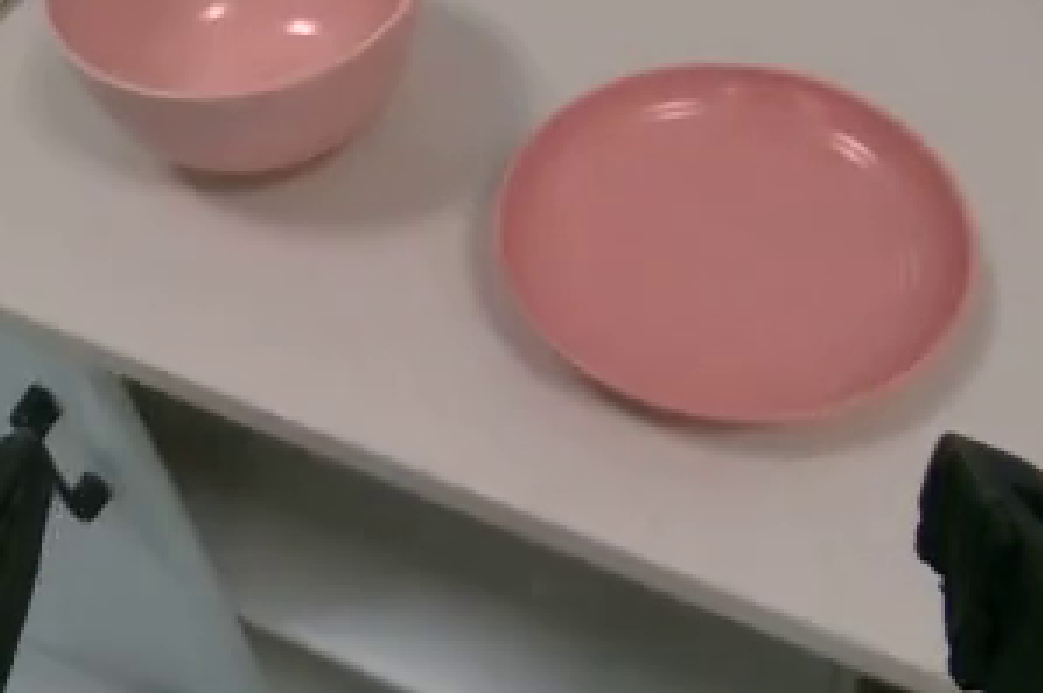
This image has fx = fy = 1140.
I'd like to know the width of the plate. Roughly is fine.
Answer:
0.17 metres
i need the depth for the plate
Roughly is fine.
Answer:
0.42 metres
